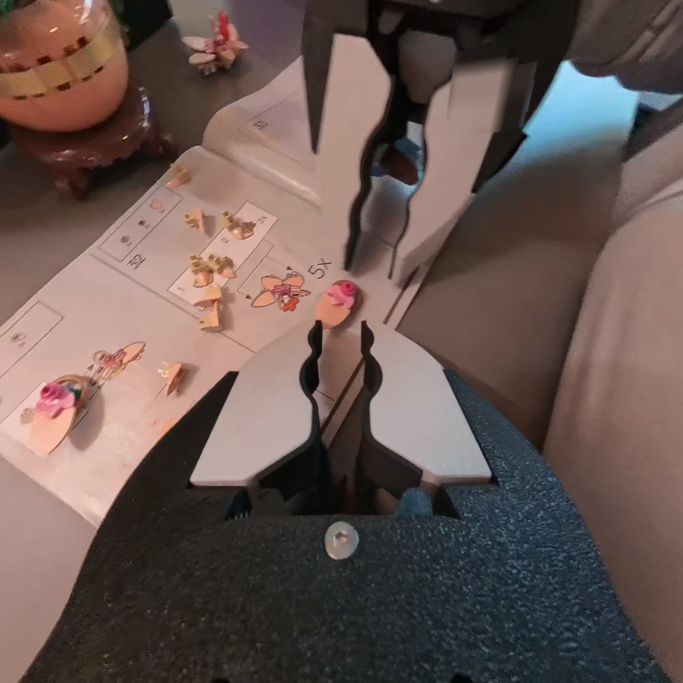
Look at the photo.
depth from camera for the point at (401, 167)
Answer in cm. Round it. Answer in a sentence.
The depth of the point at (401, 167) is 17 cm.
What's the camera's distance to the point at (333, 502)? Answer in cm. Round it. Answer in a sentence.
Measured from the camera, the point at (333, 502) is 13 cm away.
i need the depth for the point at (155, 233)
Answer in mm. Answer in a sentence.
In this image, the depth of the point at (155, 233) is roughly 172 mm.
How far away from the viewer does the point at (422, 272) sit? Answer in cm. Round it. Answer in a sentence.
The camera sees the point at (422, 272) at a depth of 17 cm.
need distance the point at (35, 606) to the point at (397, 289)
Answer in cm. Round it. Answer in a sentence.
Between the point at (35, 606) and the point at (397, 289), the distance is 21 cm.
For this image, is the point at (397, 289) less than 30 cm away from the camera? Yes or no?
Yes
